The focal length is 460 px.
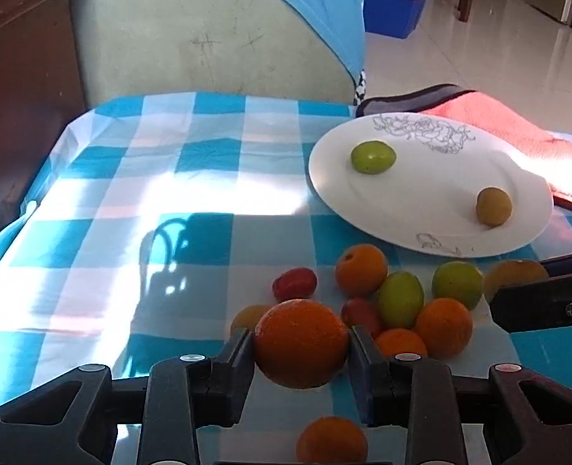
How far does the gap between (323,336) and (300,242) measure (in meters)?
0.183

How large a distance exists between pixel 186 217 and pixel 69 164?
15.7 cm

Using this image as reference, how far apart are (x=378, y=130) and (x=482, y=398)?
36.1 centimetres

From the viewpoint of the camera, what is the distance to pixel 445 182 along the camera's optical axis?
371 mm

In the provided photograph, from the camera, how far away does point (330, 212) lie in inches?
13.60

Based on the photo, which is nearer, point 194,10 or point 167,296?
point 167,296

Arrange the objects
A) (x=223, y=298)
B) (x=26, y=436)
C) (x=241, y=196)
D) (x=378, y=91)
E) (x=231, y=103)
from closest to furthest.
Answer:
1. (x=26, y=436)
2. (x=223, y=298)
3. (x=241, y=196)
4. (x=231, y=103)
5. (x=378, y=91)

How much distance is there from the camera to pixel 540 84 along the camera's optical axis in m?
1.521

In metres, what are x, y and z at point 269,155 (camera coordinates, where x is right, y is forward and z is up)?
(-0.015, 0.408, 0.068)

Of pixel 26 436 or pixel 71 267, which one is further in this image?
pixel 71 267

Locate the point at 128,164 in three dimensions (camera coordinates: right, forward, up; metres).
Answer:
(-0.143, 0.398, 0.061)

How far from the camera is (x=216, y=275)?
0.948 ft

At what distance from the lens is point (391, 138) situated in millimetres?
416

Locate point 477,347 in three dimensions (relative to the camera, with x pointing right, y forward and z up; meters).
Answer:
(0.111, 0.246, -0.068)

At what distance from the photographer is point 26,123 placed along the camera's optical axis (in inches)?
13.78

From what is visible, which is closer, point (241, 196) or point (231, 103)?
point (241, 196)

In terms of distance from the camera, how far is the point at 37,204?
353 millimetres

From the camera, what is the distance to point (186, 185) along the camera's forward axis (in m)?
0.367

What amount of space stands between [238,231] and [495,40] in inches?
82.88

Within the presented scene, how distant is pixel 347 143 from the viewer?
0.399 metres

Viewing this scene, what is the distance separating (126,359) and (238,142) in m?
0.244

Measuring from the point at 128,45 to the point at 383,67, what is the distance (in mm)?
1199

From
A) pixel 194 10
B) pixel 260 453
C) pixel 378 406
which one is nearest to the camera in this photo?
pixel 378 406
